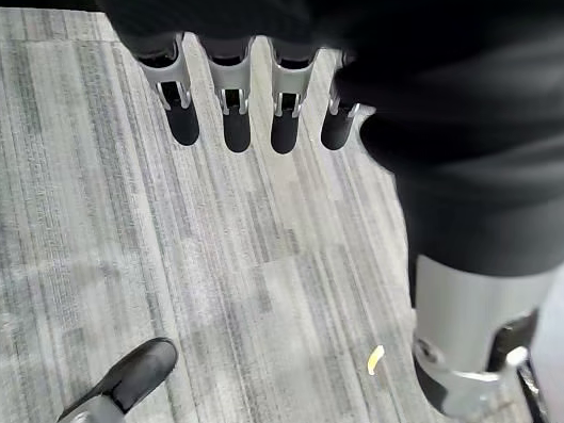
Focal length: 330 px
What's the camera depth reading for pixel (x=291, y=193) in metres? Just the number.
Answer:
0.718
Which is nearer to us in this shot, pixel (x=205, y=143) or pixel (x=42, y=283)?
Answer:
pixel (x=42, y=283)
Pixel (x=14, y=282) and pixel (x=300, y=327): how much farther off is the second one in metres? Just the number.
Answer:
0.123
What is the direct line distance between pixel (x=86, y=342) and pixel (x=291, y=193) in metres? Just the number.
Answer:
0.458
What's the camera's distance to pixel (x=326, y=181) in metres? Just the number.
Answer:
0.758
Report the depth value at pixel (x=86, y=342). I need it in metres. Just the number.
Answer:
0.535
